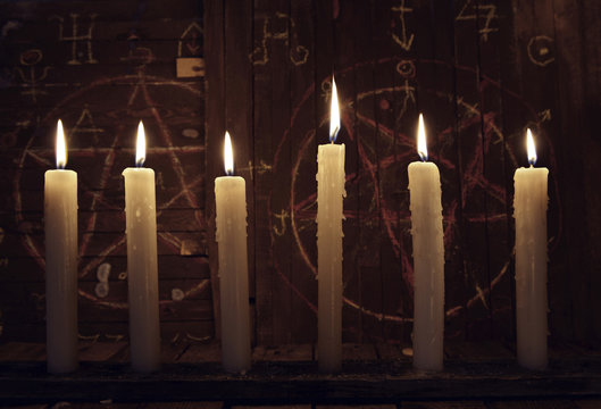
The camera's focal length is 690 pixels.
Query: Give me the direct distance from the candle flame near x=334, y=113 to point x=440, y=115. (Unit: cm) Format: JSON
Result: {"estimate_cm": 28.1}
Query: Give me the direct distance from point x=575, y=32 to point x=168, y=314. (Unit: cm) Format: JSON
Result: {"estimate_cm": 54.8}
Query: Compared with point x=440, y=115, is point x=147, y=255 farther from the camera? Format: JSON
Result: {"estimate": false}
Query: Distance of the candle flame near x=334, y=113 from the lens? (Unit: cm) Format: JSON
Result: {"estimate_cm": 51.2}
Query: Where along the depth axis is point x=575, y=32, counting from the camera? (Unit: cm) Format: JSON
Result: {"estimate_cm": 76.0}
